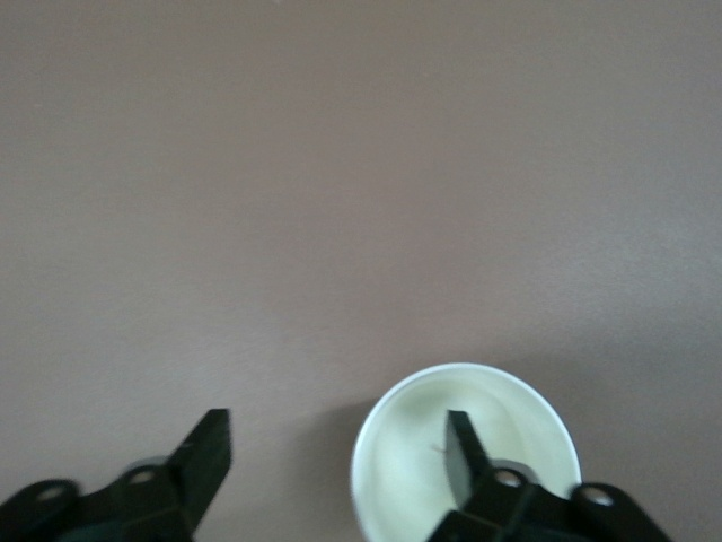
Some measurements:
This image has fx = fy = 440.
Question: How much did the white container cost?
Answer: I can't tell its price from the photo.

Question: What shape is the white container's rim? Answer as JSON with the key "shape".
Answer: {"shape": "round"}

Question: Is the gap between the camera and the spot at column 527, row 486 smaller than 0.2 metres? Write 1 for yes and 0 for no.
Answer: 1

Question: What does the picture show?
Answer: A white, round, open container, like a cup or bowl, sits on a plain greyish-brown surface, with two black gripper fingers at the bottom of the view.

